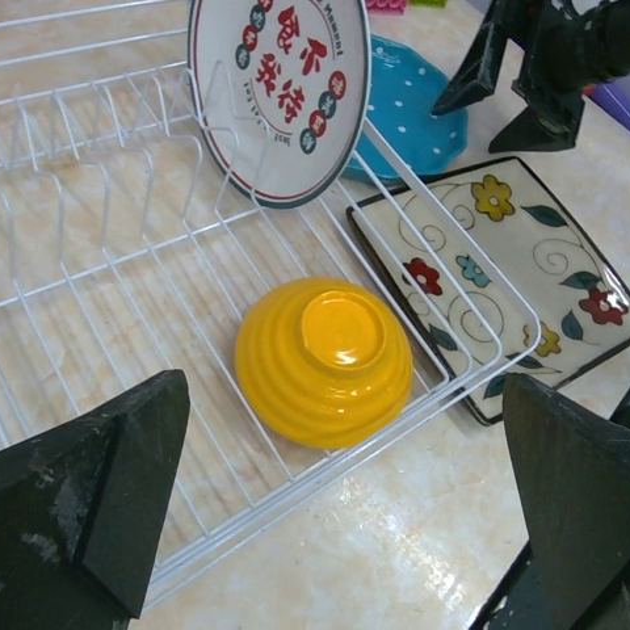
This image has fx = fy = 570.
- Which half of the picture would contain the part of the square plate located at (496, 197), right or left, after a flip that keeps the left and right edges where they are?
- Right.
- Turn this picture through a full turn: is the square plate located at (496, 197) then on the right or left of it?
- Right.
